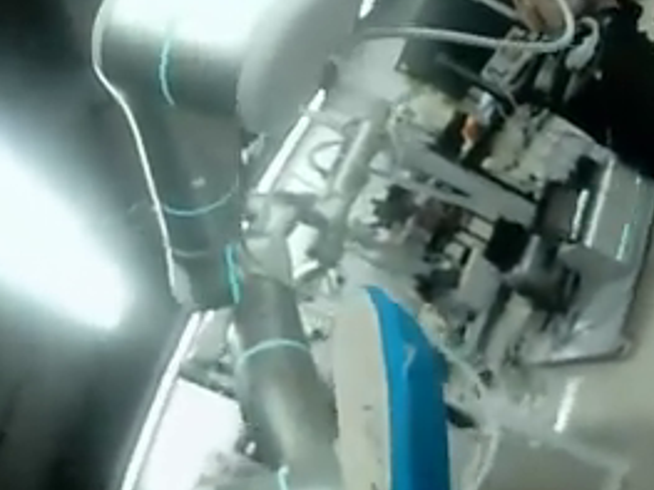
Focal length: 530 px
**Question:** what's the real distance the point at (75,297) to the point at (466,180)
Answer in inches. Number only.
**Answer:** 106.8

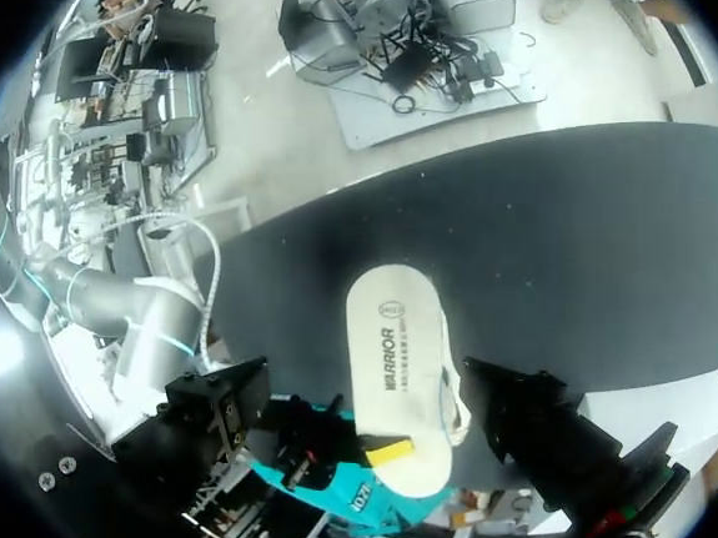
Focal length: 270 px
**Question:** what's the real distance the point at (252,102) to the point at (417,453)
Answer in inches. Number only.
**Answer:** 64.9

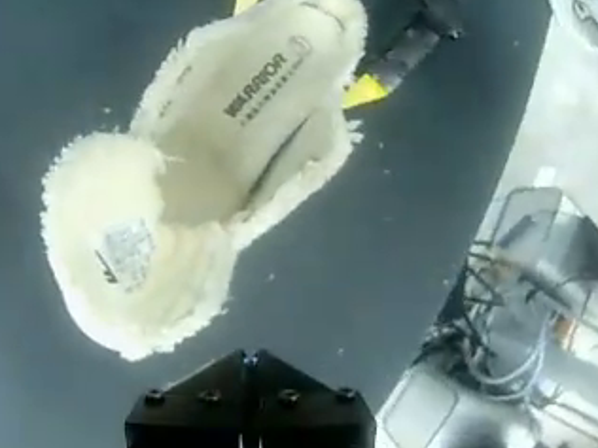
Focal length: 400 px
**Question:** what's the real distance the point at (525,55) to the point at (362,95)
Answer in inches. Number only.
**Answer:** 7.8

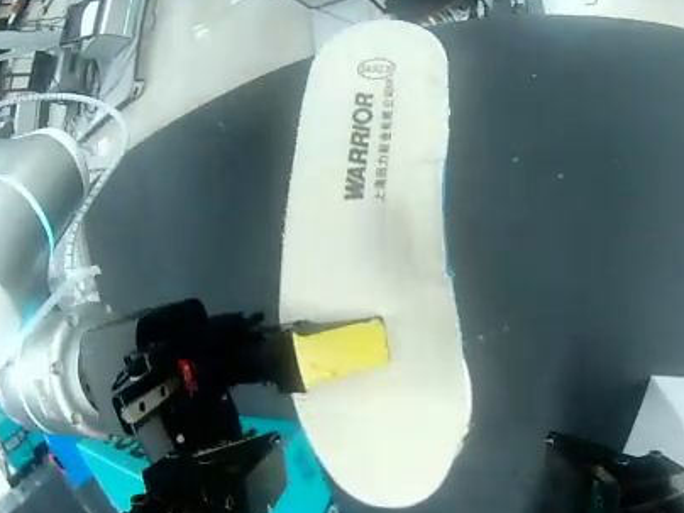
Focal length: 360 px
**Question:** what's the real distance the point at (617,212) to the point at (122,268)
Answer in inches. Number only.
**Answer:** 24.5

